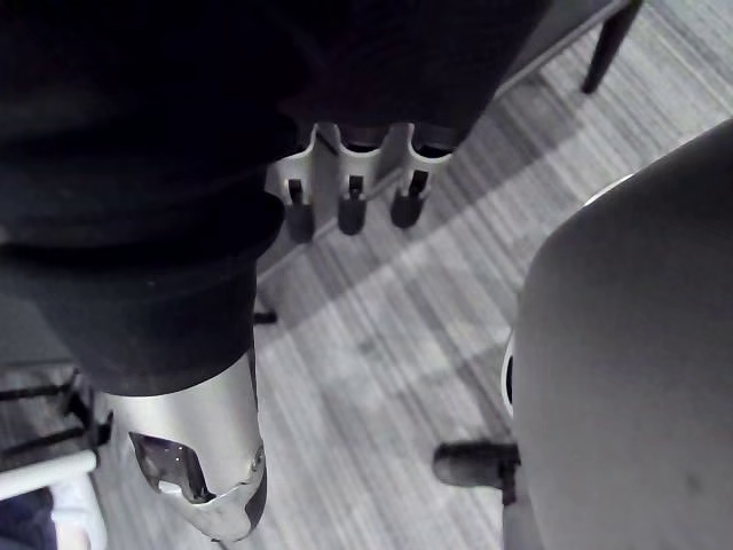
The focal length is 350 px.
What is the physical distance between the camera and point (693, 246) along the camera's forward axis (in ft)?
0.333

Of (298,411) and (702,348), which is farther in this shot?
(298,411)

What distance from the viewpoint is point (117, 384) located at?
0.062m

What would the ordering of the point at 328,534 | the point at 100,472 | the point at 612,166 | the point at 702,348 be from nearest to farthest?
the point at 702,348
the point at 612,166
the point at 328,534
the point at 100,472

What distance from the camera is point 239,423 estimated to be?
78mm

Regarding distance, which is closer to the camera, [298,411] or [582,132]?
[582,132]

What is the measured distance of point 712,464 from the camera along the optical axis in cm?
8.6

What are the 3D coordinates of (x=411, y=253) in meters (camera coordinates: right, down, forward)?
(0.097, -0.058, 0.613)

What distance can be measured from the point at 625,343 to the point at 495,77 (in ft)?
0.312

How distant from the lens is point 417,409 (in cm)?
59.8

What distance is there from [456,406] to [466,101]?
1.880ft

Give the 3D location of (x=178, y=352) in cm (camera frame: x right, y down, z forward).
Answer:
(-3.2, 1.2, 6.2)

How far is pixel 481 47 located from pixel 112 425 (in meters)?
1.151

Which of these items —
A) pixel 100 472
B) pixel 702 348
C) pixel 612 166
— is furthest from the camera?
pixel 100 472

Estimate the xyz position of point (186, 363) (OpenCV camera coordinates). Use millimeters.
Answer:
(-32, 14, 63)

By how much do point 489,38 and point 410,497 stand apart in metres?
0.680

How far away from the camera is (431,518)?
1.915 ft

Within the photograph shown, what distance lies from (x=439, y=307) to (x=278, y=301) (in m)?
0.339

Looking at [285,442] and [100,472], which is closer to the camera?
[285,442]

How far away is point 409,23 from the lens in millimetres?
53

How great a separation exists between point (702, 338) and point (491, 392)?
19.52 inches

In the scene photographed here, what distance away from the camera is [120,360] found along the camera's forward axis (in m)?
0.059

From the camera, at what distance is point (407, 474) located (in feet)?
1.968
